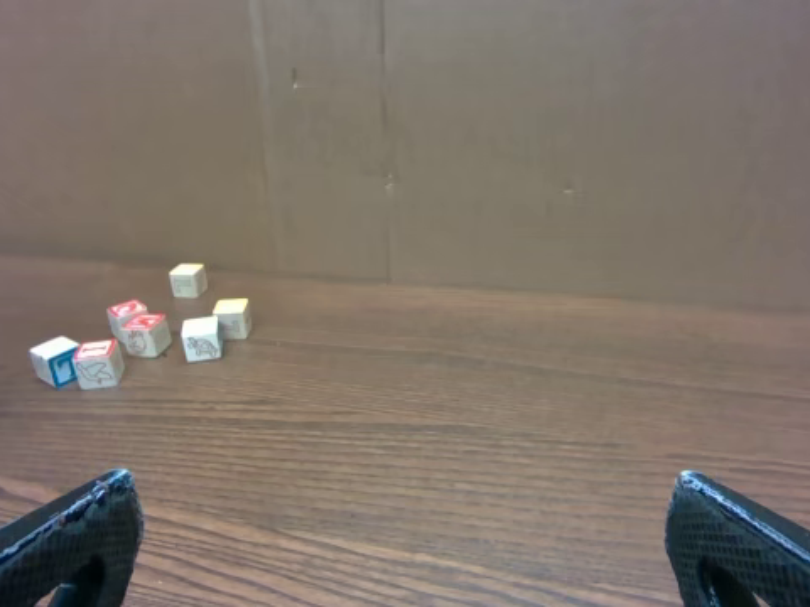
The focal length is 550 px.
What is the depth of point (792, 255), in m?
0.537
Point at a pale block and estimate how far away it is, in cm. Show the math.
Location: (98, 359)
Edge pixels: (96, 343), (102, 386)
Size in the image = √((102 − 96)² + (386 − 343)²) = 43 px
Real size ≈ 3.7 cm
Depth = focal length × real size / size in the image = 550 × 3.7 / 43 = 47.3 cm
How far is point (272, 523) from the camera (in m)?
0.327
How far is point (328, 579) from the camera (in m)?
0.292
